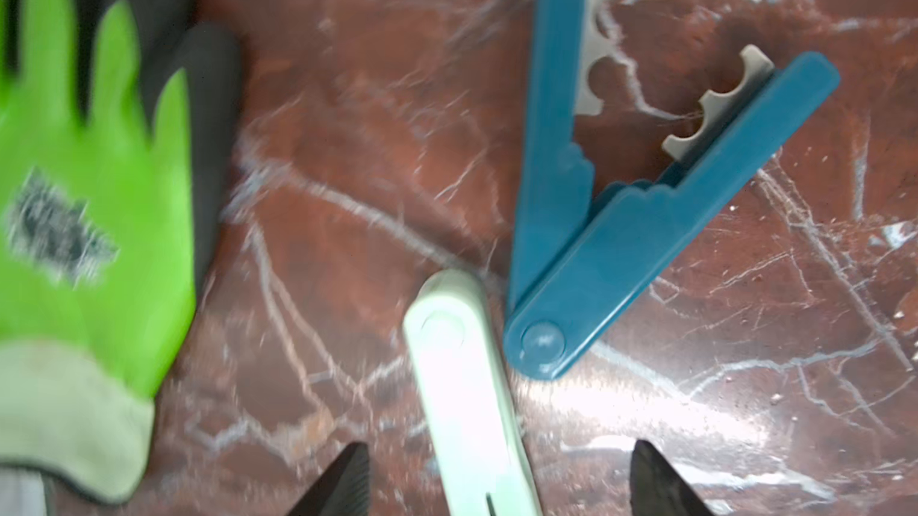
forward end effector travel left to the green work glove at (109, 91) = 90 mm
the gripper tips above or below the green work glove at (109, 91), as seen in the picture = Below
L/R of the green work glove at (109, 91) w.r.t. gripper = Left
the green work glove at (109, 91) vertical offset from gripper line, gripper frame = Up: 66 mm
